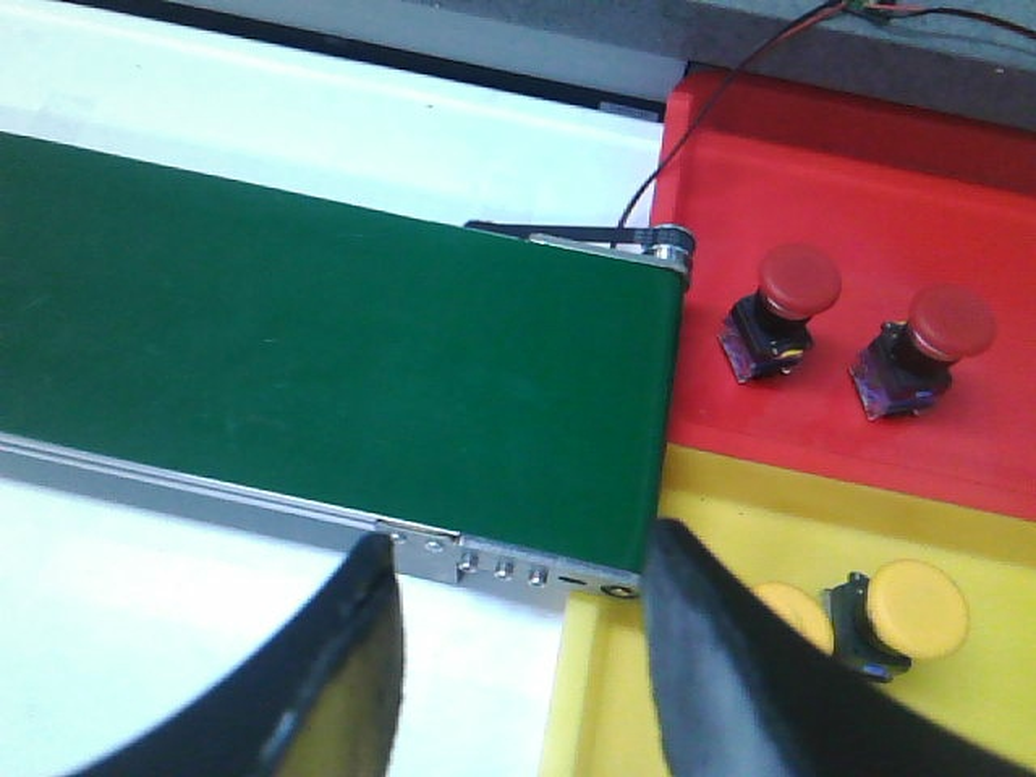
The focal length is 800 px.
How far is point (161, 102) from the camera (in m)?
0.504
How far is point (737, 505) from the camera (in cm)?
39.9
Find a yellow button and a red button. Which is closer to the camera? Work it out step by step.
Yellow button: pixel (915, 606), depth ≈ 30.8 cm
Red button: pixel (800, 279), depth ≈ 37.5 cm
Comparison: 30.8 < 37.5
Closer: yellow button
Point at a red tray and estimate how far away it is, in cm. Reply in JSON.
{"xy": [918, 198], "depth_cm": 50.2}
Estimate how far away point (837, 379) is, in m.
0.438
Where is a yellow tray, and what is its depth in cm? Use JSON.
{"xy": [800, 530], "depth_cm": 39.5}
